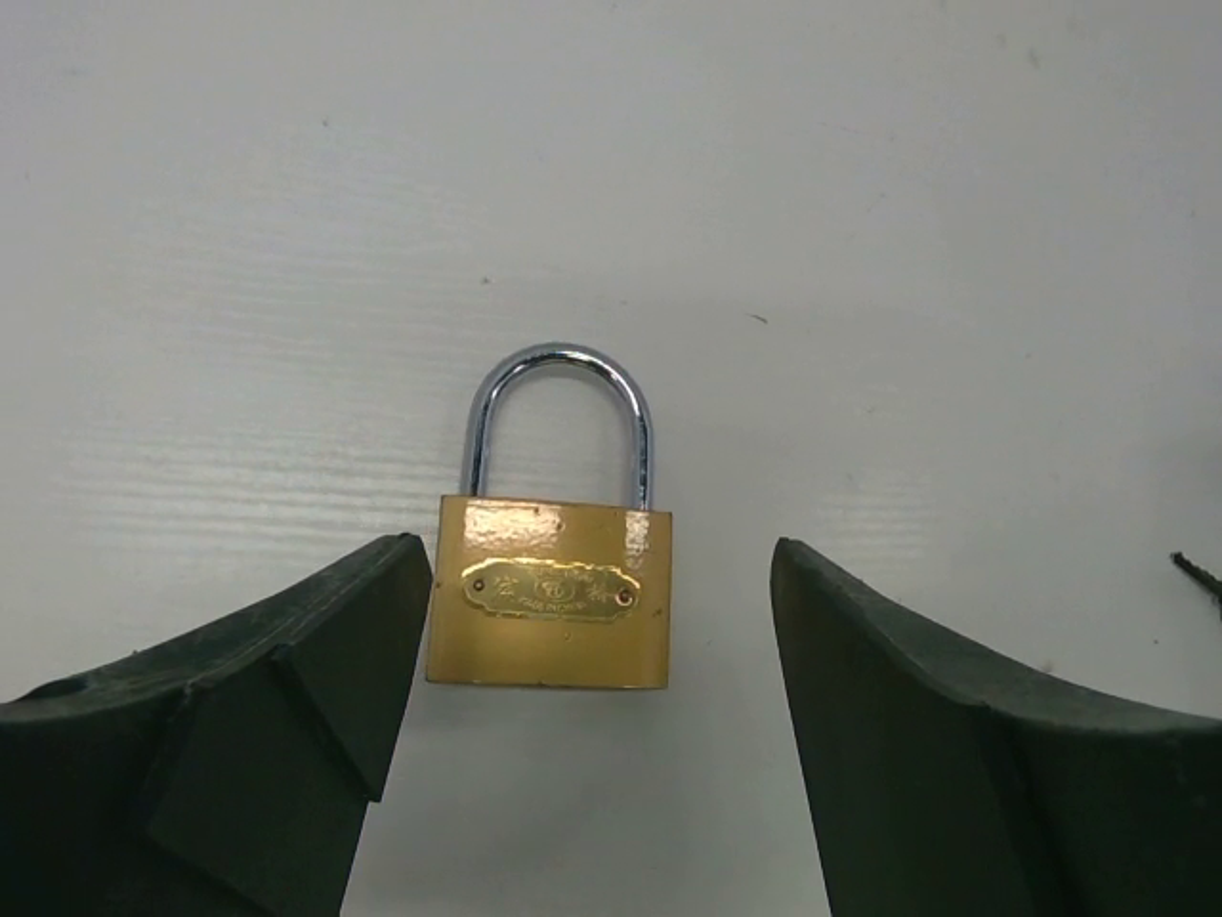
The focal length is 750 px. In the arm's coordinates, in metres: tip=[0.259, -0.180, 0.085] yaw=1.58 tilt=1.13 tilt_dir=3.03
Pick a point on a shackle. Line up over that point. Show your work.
Shackle: pixel (541, 354)
Spot straight below the gripper: (550, 572)
Error right in the image ≈ -0.004 m
Error up in the image ≈ 0.068 m
Image right, in the arm's axes = (cos(yaw), sin(yaw)) = (cos(1.58), sin(1.58)) = (-0.009, 1.000)
Image up, in the arm's axes = (-sin(yaw), cos(yaw)) = (-1.000, -0.009)
Move = error right · image right + error up · image up = -0.004 · (-0.009, 1.000) + 0.068 · (-1.000, -0.009) = (-0.068, -0.005) m
Goal = tip + move = (0.259, -0.180) + (-0.068, -0.005) = (0.191, -0.185) m
Length of the move = √((-0.068)² + (-0.005)²) = 0.068 m
Lined up before the move (within 0.02 m)? 0.068 ≥ 0.02, so no
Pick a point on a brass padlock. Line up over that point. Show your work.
Brass padlock: pixel (548, 591)
Spot straight below the gripper: (550, 572)
Error right in the image ≈ -0.001 m
Error up in the image ≈ -0.005 m
Image right, in the arm's axes = (cos(yaw), sin(yaw)) = (cos(1.58), sin(1.58)) = (-0.009, 1.000)
Image up, in the arm's axes = (-sin(yaw), cos(yaw)) = (-1.000, -0.009)
Move = error right · image right + error up · image up = -0.001 · (-0.009, 1.000) + (-0.005) · (-1.000, -0.009) = (0.005, -0.001) m
Goal = tip + move = (0.259, -0.180) + (0.005, -0.001) = (0.264, -0.181) m
Length of the move = √(0.005² + (-0.001)²) = 0.005 m
Lined up before the move (within 0.02 m)? 0.005 < 0.02, so yes
